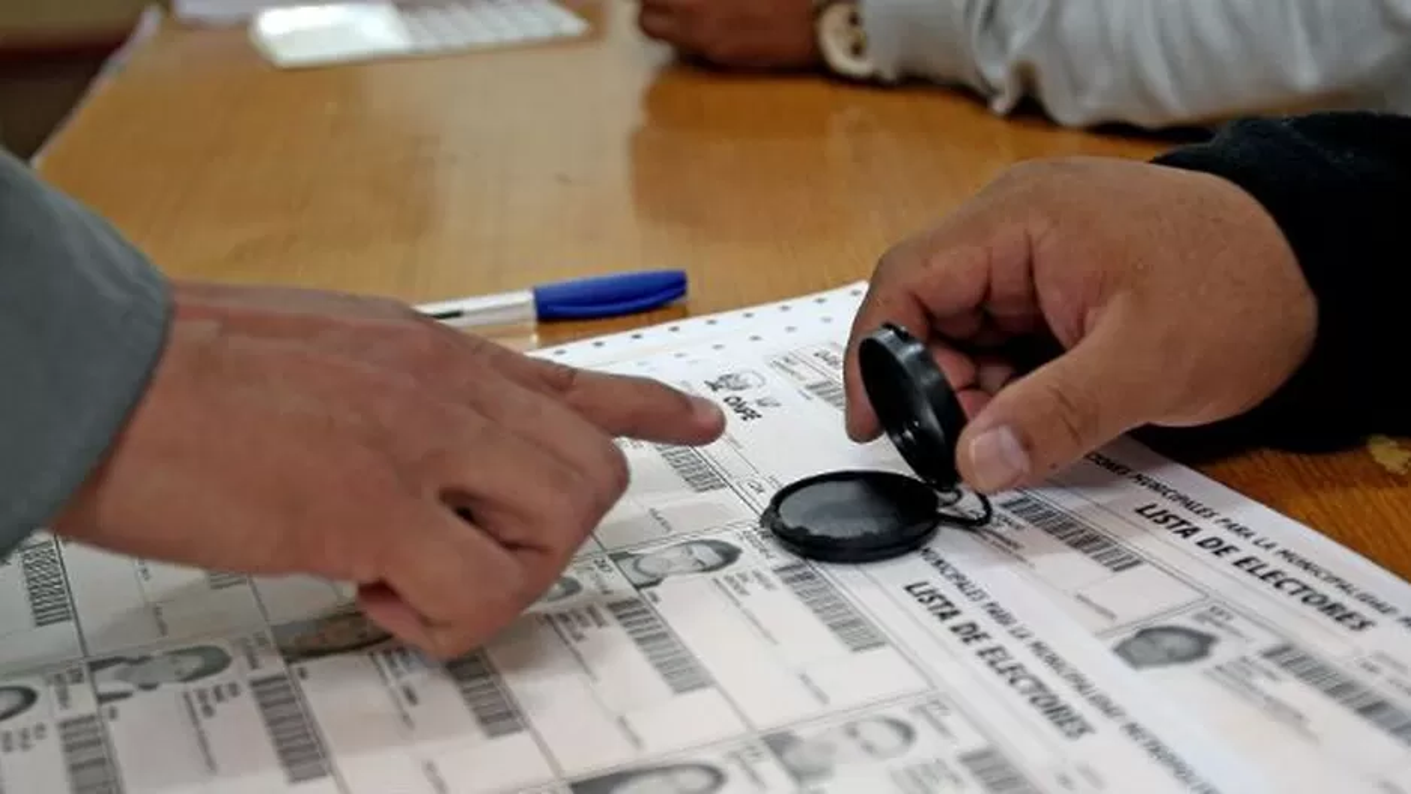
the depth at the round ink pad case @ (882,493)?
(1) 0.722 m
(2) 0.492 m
1
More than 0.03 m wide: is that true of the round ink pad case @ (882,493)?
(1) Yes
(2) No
1
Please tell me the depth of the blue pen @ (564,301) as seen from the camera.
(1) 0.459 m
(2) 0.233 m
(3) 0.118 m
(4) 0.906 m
4
